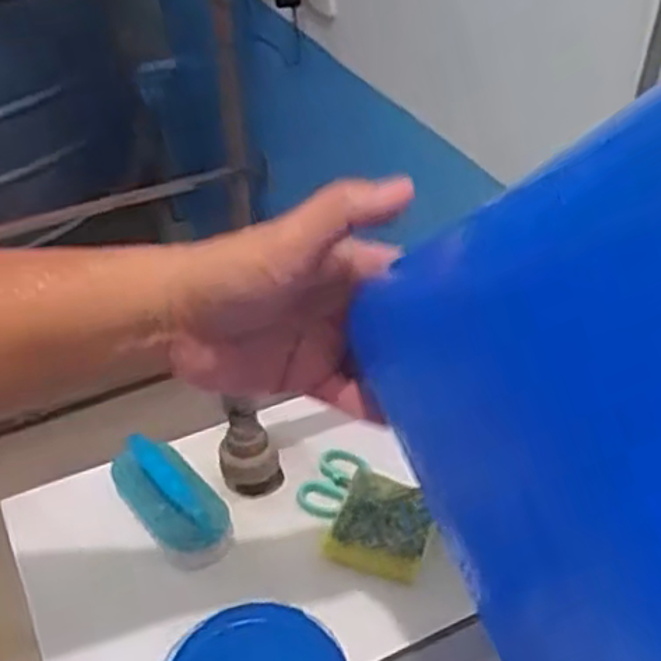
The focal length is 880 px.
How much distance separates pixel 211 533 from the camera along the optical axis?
2.113ft

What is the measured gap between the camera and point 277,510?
68.2cm

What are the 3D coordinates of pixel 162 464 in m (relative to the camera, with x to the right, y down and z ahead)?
(-0.125, 0.101, 0.666)

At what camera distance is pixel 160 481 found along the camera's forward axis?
656mm

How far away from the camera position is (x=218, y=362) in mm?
426

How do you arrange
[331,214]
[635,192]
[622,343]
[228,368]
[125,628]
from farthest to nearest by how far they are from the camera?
[125,628] → [228,368] → [331,214] → [622,343] → [635,192]

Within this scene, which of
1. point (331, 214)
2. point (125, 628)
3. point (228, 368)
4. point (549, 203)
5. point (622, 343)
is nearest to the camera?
point (549, 203)

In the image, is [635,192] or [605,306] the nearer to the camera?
[635,192]

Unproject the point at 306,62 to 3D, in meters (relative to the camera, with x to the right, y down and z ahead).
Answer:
(-0.037, -0.444, 1.511)

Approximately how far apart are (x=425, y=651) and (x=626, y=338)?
1.214 ft

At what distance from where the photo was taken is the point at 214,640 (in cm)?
56.6

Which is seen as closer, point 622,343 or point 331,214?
point 622,343

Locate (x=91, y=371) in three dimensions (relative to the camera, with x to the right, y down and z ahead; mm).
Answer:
(-111, 19, 421)

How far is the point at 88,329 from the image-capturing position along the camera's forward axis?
0.410 metres

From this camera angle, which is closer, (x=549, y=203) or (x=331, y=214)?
(x=549, y=203)

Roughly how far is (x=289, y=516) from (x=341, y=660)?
0.465 ft

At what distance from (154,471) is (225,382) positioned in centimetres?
25.1

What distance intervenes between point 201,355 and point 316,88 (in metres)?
1.156

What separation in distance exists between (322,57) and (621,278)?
50.88 inches

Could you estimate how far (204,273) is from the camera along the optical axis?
15.74 inches

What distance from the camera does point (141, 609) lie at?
61.7 cm

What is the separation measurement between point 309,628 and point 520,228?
37.1 centimetres

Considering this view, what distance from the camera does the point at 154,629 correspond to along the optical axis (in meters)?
0.607
